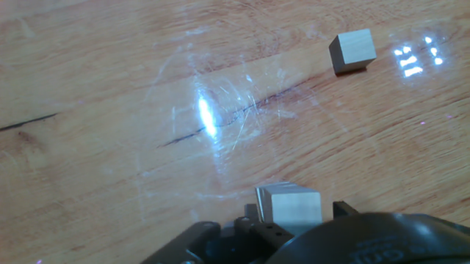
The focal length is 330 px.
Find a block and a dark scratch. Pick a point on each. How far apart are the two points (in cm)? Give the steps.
Block: at (353, 54), depth ≈ 30.5 cm
Dark scratch: at (15, 125), depth ≈ 31.8 cm
Gap in the image plane ≈ 32.4 cm
Depth gap = 31.8 − 30.5 = 1.3 cm
Total distance = √(gap in the image plane² + depth gap²) = √(32.4² + 1.3²) = 32.4 cm
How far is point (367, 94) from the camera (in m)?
0.332
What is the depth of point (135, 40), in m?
0.330
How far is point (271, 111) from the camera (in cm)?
32.8
